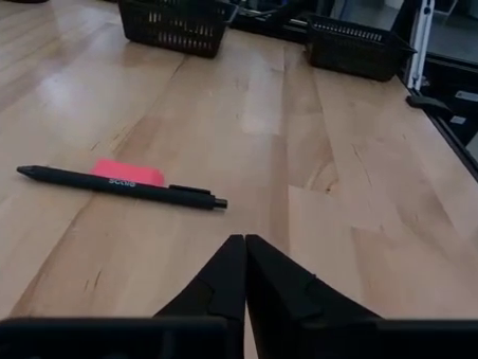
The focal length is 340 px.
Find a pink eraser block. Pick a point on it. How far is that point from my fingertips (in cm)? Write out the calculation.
Where the fingertips would meet: at (248, 254), depth ≈ 11.0 cm
Pink eraser block: at (145, 175), depth ≈ 25.0 cm
Forward = object depth − fingertip depth = 25.0 − 11.0 = 14.0 cm
Right of the fingertips ≈ -6.2 cm
Down from the fingertips ≈ -3.3 cm
Distance = √(forward² + right² + down²) = √(14.0² + (-6.2)² + (-3.3)²) = 15.7 cm
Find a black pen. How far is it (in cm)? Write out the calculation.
Position in the image: (187, 196)
Edges: (17, 168), (227, 203)
Size in the image = √((227 − 17)² + (203 − 168)²) = 213 px
Physical size ≈ 14.6 cm
Distance = focal length × physical size ÷ size in the image = 340 × 14.6 ÷ 213 = 23.3 cm
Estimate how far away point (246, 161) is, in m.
0.299
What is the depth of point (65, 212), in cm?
22.0
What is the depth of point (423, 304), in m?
0.213
